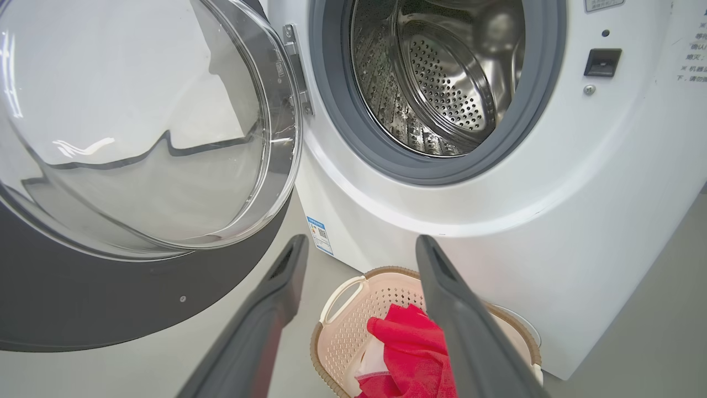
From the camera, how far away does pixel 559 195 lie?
0.284 meters

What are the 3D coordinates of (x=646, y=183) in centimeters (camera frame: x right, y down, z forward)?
(26.1, -1.2, 22.6)

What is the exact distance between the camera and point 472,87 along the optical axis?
64.9cm

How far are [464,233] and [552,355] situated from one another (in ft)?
0.750

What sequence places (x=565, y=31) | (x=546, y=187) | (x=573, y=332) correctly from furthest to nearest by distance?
(x=573, y=332) > (x=546, y=187) > (x=565, y=31)

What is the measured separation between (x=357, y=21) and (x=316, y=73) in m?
0.110

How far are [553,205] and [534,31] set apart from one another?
17.7cm

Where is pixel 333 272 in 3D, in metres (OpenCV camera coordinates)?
(-0.046, 0.195, 0.708)

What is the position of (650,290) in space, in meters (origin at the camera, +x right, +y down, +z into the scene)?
(0.311, 0.096, 0.263)

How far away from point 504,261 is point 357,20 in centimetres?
43.5

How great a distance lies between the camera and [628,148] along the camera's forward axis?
0.224m

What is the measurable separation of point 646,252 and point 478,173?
180mm

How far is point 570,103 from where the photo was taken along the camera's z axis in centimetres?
25.0

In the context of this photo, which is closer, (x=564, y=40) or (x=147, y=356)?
(x=564, y=40)

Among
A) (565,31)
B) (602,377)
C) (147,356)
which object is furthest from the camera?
(147,356)

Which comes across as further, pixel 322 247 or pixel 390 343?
pixel 322 247

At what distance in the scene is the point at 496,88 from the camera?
62.4 centimetres

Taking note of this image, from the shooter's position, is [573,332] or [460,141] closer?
[573,332]

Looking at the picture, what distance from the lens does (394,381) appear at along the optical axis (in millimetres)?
394

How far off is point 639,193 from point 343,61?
42.2cm

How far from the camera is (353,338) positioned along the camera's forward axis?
1.533 ft

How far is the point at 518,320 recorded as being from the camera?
40.0cm

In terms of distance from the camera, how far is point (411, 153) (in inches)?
18.62
